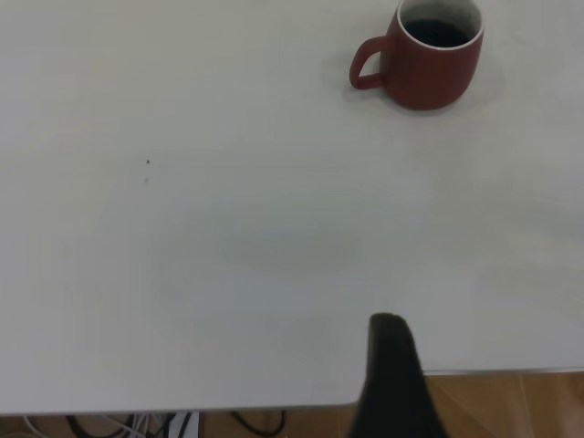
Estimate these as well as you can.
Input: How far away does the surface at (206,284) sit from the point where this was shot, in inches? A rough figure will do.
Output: 20 in
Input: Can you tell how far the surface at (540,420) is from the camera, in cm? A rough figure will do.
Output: 112 cm
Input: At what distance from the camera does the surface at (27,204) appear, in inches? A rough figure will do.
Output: 21 in
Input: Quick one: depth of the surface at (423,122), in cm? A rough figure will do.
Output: 57 cm
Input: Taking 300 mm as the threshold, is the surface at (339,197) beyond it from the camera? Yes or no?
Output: Yes
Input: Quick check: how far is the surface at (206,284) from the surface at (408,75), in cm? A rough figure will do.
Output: 27 cm
